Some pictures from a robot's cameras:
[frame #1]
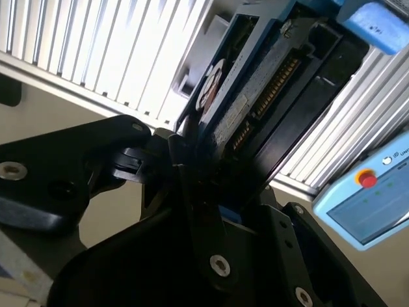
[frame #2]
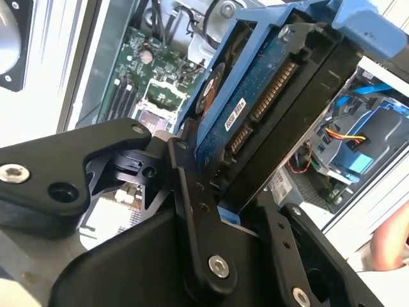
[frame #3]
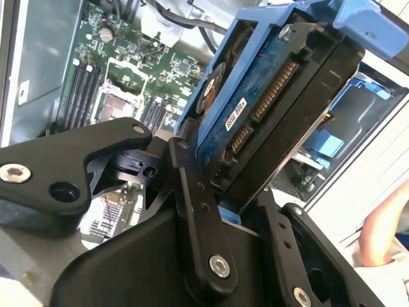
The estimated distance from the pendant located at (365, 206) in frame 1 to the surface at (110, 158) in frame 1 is 58.9 cm.
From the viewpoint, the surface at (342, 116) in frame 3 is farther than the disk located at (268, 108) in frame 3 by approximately 26.5 cm.
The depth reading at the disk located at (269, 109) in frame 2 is 9.5 cm.
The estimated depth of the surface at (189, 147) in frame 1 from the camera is 13.0 cm.
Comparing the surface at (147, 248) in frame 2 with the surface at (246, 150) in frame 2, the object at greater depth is the surface at (246, 150) in frame 2.
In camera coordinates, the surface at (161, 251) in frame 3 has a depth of 7.0 cm.
